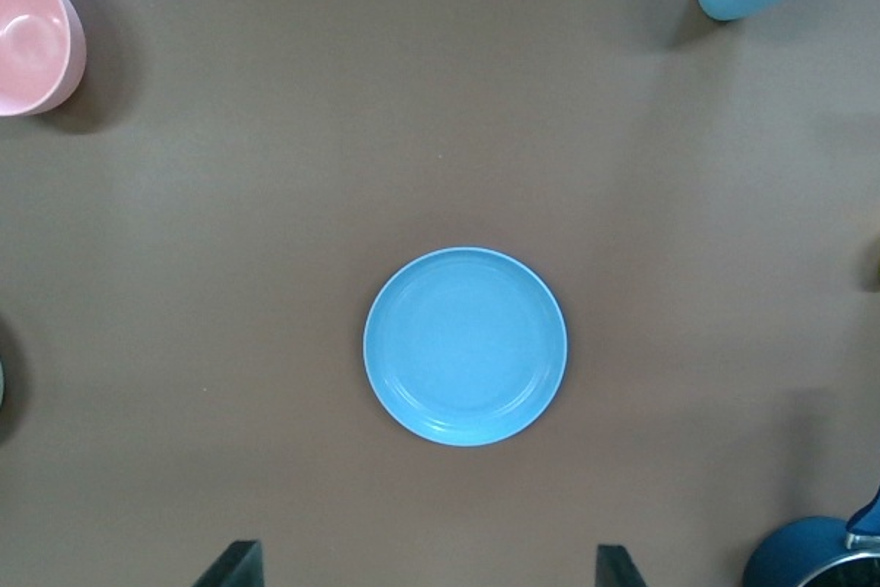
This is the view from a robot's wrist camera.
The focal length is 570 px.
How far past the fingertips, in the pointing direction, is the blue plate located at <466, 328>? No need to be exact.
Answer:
0.42 meters
